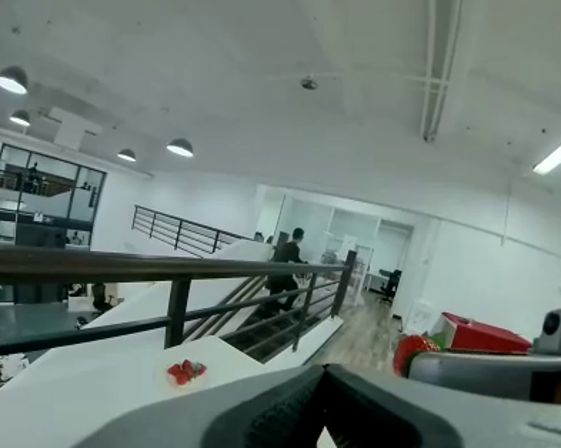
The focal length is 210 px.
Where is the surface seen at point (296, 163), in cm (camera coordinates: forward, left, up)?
(426.7, -28.8, 120.3)

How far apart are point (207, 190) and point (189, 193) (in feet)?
2.526

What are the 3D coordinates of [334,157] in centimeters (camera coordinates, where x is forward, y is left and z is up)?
(387.7, -96.2, 124.8)

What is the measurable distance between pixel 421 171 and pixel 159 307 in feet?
13.788

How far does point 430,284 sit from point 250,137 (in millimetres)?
4685

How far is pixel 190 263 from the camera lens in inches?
30.24

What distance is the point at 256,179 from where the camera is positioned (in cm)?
468.1

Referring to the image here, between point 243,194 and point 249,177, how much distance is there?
459 millimetres

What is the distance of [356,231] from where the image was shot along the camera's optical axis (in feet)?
17.782

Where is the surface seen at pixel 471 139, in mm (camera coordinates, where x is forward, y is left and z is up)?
(2551, -2910, 1509)

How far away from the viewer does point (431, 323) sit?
2411 millimetres

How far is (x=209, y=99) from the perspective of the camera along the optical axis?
4372 millimetres

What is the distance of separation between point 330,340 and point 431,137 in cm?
356.4

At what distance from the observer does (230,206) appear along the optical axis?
5204mm

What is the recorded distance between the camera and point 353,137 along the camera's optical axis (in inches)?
147.47

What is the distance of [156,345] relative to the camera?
221.9 centimetres

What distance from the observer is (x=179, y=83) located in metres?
3.853

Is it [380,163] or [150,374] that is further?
[380,163]

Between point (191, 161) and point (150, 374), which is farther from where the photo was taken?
point (191, 161)

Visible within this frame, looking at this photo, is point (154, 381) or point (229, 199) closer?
point (154, 381)

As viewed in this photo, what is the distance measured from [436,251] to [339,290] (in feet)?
5.581

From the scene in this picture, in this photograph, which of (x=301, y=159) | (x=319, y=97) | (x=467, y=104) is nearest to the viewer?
(x=467, y=104)

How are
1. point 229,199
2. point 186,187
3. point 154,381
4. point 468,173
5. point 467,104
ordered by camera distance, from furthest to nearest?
point 186,187
point 229,199
point 468,173
point 467,104
point 154,381
